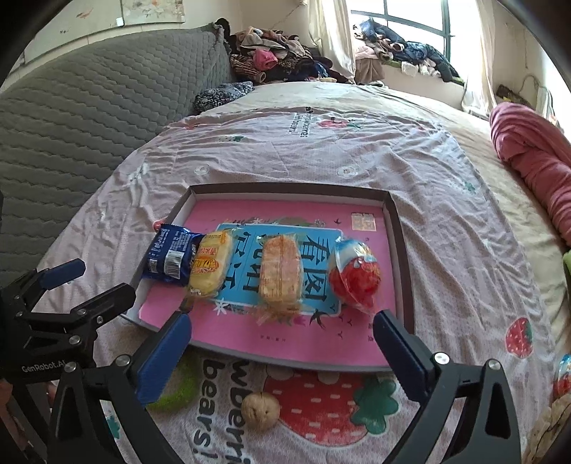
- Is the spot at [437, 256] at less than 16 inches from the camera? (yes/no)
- Yes.
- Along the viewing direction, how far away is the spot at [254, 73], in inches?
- 44.4 inches from the camera.
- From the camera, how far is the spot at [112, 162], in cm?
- 53.6 centimeters, roughly.
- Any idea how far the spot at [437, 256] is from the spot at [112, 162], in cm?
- Straight line: 88.9 centimeters.
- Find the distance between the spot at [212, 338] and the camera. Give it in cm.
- 19.9 centimeters from the camera.
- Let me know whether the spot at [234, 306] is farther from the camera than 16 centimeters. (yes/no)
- Yes.
